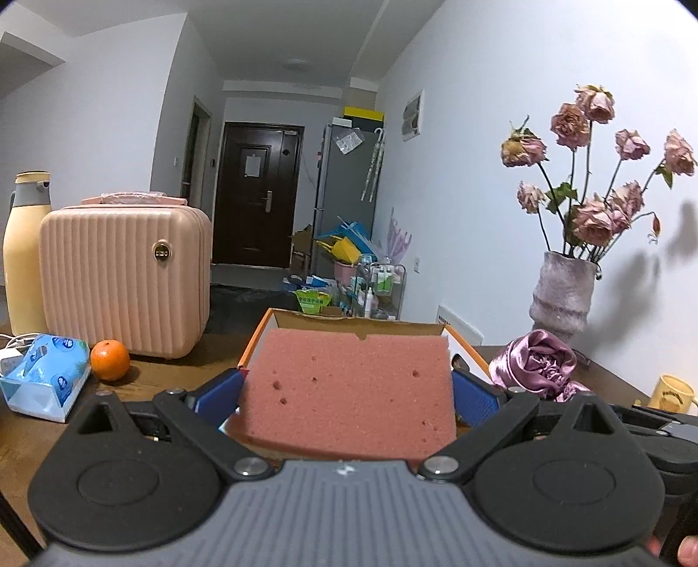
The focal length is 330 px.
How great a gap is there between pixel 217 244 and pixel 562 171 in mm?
4573

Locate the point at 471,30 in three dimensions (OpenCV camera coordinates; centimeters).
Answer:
(64.9, -136.7, 120.8)

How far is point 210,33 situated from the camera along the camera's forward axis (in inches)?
89.80

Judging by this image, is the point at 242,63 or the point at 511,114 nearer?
the point at 511,114

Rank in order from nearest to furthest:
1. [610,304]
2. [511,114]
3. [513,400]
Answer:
1. [513,400]
2. [610,304]
3. [511,114]

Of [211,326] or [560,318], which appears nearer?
[560,318]

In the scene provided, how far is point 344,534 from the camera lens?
0.041 meters

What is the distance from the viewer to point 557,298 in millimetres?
541

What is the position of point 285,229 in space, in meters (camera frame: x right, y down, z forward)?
(-0.916, -0.915, 4.687)

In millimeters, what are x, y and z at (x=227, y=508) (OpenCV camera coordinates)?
(-21, 38, 45)

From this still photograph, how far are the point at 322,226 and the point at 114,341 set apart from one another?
8.847 feet

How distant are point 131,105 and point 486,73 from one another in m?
2.633

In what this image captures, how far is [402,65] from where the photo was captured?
236.6cm

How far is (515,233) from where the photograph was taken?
3.446ft

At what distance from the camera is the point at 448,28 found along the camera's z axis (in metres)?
1.453

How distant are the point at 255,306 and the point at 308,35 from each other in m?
2.806

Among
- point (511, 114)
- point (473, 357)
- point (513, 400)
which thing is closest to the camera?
point (513, 400)

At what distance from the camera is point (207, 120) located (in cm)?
339.4

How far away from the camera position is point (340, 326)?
22.85 inches

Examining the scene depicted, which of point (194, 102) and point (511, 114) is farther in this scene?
point (194, 102)

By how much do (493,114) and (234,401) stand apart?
1453 mm

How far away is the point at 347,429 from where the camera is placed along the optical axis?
123 mm

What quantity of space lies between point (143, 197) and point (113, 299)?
17.4cm
